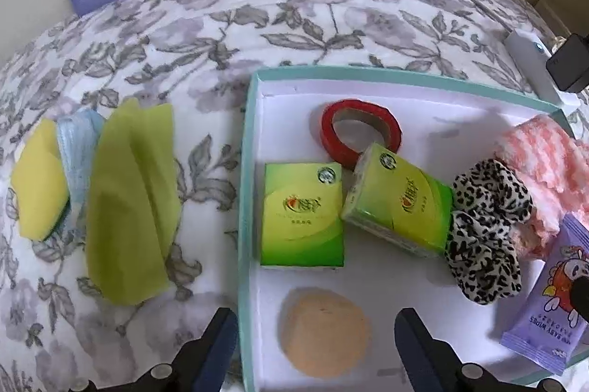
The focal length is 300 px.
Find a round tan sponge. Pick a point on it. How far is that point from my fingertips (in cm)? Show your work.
Where the fingertips would meet: at (313, 314), depth: about 13.1 cm
Round tan sponge: at (324, 331), depth: about 16.4 cm
Forward = object depth - fingertip depth = 16.4 - 13.1 = 3.3 cm
Right of the fingertips: about 0.6 cm
Down from the fingertips: about 1.9 cm
Distance = sqrt(forward^2 + right^2 + down^2) = sqrt(3.3^2 + 0.6^2 + 1.9^2) = 3.9 cm
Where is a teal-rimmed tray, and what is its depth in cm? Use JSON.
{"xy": [245, 243], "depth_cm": 16.5}
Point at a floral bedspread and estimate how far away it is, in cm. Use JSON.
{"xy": [170, 50], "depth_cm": 23.1}
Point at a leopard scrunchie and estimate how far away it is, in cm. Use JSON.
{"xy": [489, 229], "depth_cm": 16.6}
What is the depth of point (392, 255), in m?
0.190
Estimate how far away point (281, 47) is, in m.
0.231
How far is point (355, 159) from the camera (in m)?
0.189
